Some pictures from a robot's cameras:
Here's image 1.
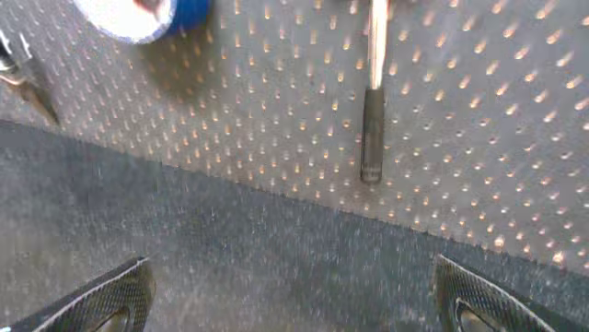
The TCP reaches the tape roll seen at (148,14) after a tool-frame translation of 4.7 in to the left, 2.7 in up and 7.5 in forward.
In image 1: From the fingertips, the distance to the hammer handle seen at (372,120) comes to 7.0 in.
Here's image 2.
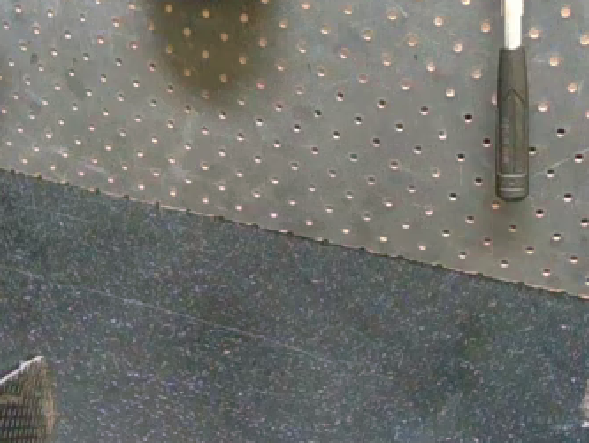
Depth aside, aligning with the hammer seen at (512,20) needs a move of 3.8 in to the right and 0.2 in up.
